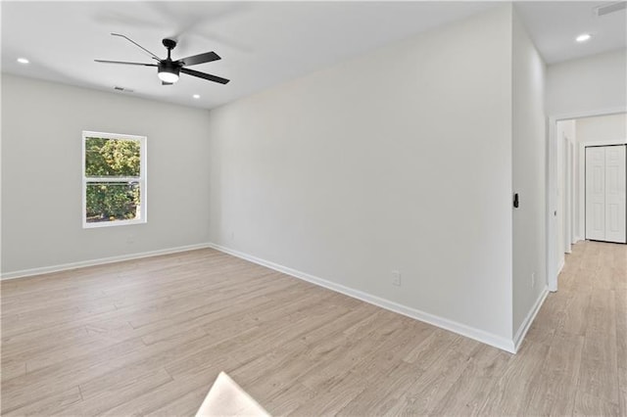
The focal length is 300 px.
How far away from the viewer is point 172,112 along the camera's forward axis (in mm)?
5660

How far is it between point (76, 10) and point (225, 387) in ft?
10.7

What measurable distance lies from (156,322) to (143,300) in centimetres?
70

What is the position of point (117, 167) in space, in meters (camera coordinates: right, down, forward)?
(-3.35, -0.69, 5.19)

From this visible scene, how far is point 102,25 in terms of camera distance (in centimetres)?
283

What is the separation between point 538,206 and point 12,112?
22.0 ft

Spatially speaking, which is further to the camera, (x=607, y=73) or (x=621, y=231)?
(x=621, y=231)

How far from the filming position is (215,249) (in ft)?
20.0

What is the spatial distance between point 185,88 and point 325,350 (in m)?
4.29

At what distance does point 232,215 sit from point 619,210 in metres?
7.85

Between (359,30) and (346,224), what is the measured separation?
6.65 ft

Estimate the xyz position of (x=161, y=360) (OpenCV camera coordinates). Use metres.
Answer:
(-1.15, 1.15, 2.29)

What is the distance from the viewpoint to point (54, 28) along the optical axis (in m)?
2.87

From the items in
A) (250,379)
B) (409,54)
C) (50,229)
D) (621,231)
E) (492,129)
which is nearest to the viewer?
(250,379)

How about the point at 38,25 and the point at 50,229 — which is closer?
the point at 38,25

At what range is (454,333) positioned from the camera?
2.71 metres

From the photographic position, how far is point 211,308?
3.24 m

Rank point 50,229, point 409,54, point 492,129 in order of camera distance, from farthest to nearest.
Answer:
point 50,229, point 409,54, point 492,129

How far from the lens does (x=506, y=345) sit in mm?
2432

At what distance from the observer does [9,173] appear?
4.13m

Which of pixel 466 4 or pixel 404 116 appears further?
pixel 404 116

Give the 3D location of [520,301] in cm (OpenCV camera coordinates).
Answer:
(181, 81, 265)

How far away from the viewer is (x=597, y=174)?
6.52m
